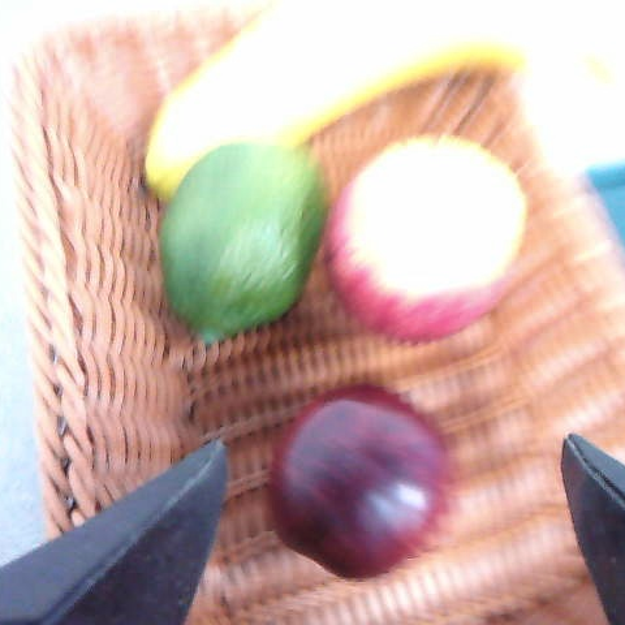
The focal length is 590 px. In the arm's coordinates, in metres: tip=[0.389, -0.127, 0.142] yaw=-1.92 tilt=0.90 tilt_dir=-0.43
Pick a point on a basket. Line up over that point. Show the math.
Basket: pixel (573, 354)
Where the gripper would land: (384, 508)
Error right in the image ≈ 0.074 m
Error up in the image ≈ 0.064 m
Image right, in the arm's axes = (cos(yaw), sin(yaw)) = (cos(-1.92), sin(-1.92)) = (-0.342, -0.940)
Image up, in the arm's axes = (-sin(yaw), cos(yaw)) = (0.940, -0.342)
Move = error right × image right + error up × image up = 0.074 × (-0.342, -0.940) + 0.064 × (0.940, -0.342) = (0.035, -0.091) m
Target = tip + move = (0.389, -0.127) + (0.035, -0.091) = (0.424, -0.218) m
Distance to move = √(0.035² + (-0.091)²) = 0.097 m
Lined up already (within 0.02 m)? 0.097 ≥ 0.02, so no
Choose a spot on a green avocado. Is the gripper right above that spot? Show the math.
Green avocado: pixel (246, 211)
Where the gripper would land: (384, 508)
Error right in the image ≈ -0.049 m
Error up in the image ≈ 0.099 m
Image right, in the arm's axes = (cos(yaw), sin(yaw)) = (cos(-1.92), sin(-1.92)) = (-0.342, -0.940)
Image up, in the arm's axes = (-sin(yaw), cos(yaw)) = (0.940, -0.342)
Move = error right × image right + error up × image up = -0.049 × (-0.342, -0.940) + 0.099 × (0.940, -0.342) = (0.110, 0.012) m
Target = tip + move = (0.389, -0.127) + (0.110, 0.012) = (0.499, -0.115) m
Distance to move = √(0.110² + 0.012²) = 0.111 m
Lined up (within 0.02 m)? 0.111 ≥ 0.02, so no
